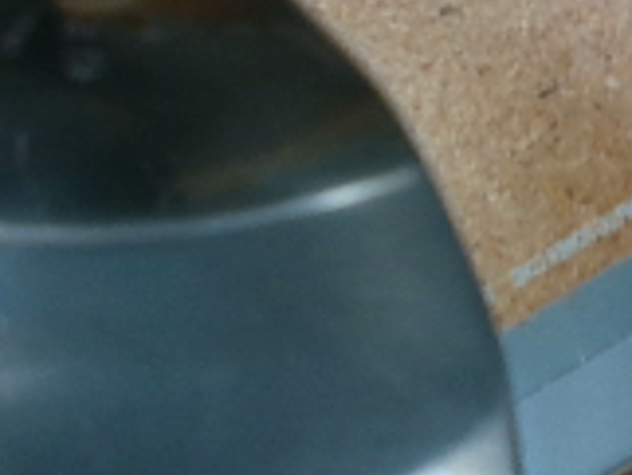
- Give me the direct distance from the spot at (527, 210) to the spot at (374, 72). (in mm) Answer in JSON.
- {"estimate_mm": 40}
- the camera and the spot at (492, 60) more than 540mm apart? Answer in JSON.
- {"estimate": false}
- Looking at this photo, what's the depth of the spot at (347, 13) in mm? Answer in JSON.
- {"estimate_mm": 232}
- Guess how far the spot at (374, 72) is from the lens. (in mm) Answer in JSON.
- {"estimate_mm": 232}
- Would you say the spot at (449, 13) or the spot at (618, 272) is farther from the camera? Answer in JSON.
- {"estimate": "spot at (449, 13)"}
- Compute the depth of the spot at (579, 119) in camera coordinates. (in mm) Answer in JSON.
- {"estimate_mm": 228}
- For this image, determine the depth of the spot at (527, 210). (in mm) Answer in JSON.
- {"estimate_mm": 230}
